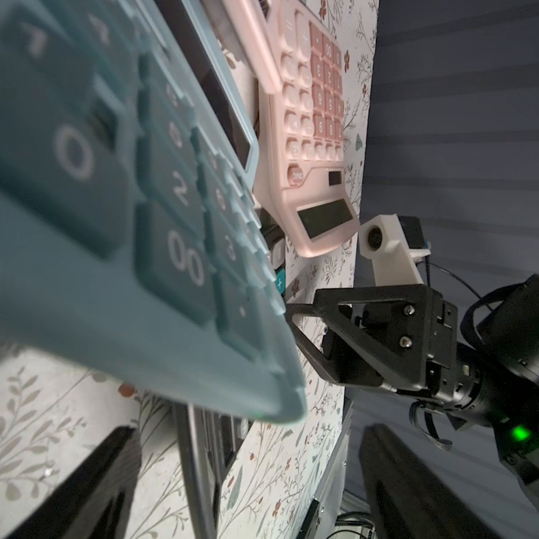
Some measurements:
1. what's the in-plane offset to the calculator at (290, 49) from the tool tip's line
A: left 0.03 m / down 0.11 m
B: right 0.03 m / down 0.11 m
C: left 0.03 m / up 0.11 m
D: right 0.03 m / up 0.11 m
D
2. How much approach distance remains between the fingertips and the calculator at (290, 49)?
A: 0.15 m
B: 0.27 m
A
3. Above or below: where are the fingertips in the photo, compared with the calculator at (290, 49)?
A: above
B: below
B
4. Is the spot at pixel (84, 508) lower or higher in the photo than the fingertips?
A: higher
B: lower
B
